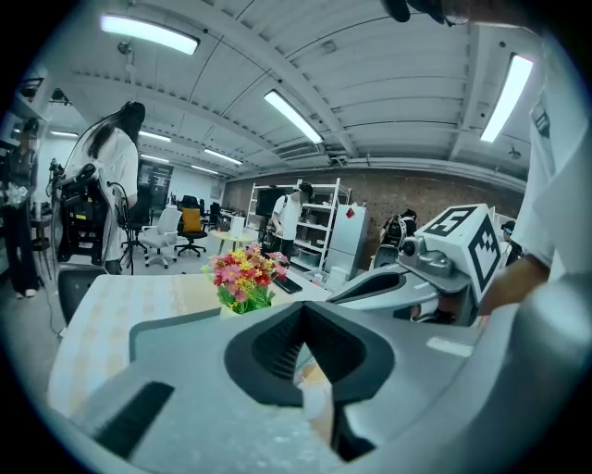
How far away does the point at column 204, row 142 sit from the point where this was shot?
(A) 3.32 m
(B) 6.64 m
(A) 3.32 m
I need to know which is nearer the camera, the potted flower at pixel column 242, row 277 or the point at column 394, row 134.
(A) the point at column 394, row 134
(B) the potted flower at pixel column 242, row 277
(B) the potted flower at pixel column 242, row 277
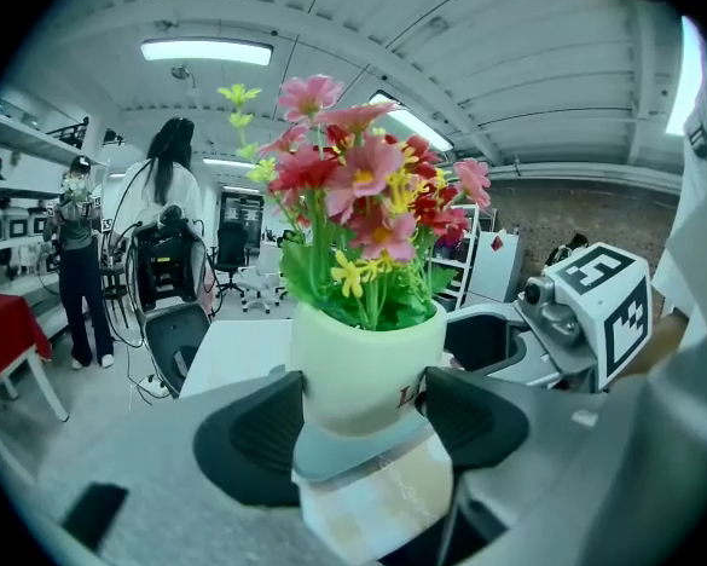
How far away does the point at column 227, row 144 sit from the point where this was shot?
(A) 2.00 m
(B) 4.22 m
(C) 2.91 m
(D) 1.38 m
(C) 2.91 m
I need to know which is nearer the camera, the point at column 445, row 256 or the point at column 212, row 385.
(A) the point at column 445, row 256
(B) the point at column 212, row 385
(B) the point at column 212, row 385
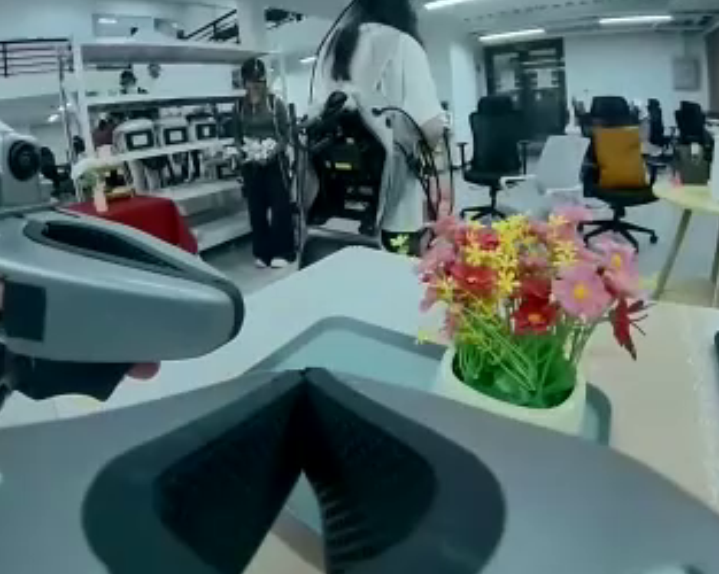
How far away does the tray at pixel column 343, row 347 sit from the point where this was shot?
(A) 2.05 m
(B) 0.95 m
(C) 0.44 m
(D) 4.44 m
(C) 0.44 m
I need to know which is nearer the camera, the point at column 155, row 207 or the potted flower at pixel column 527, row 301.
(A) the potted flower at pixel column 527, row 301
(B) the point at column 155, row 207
(A) the potted flower at pixel column 527, row 301
